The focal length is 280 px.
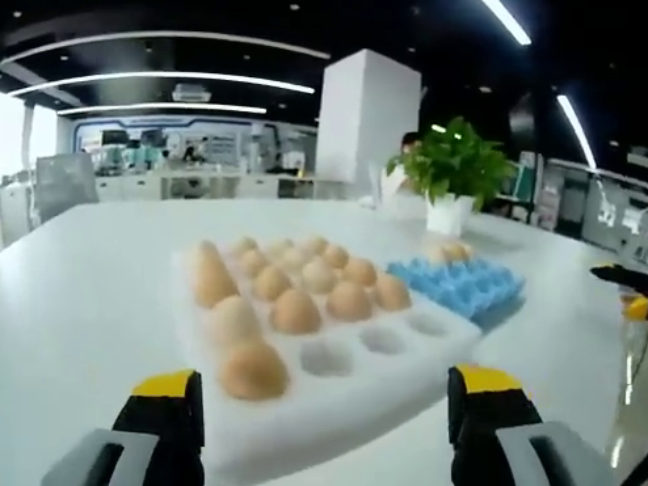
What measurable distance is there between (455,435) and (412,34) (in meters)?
3.662

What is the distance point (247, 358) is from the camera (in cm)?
14.1

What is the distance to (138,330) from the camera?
212 mm

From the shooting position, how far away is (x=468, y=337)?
8.42 inches

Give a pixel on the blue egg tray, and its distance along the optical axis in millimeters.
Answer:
(466, 286), 316 millimeters

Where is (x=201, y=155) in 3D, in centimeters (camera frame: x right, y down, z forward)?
(-251.0, -180.4, 511.9)

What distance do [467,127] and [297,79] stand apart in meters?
4.713

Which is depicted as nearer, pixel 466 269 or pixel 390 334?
pixel 390 334

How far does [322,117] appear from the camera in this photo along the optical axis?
12.837 feet

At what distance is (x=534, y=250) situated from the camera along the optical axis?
2.400ft

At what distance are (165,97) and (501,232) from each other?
6.014 meters

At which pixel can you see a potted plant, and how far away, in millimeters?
(451, 172), 699 millimeters

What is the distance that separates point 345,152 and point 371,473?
3607 millimetres

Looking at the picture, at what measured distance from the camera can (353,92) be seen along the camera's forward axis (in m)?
3.242

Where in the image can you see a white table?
[49, 303]

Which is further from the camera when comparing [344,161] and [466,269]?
[344,161]

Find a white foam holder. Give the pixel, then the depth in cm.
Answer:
(352, 375), 16.3 cm

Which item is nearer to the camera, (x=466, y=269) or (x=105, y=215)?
(x=466, y=269)

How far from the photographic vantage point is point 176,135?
477.7 cm

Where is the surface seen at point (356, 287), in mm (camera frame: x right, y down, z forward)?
(29, 40, 245)

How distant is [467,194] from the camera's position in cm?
72.2
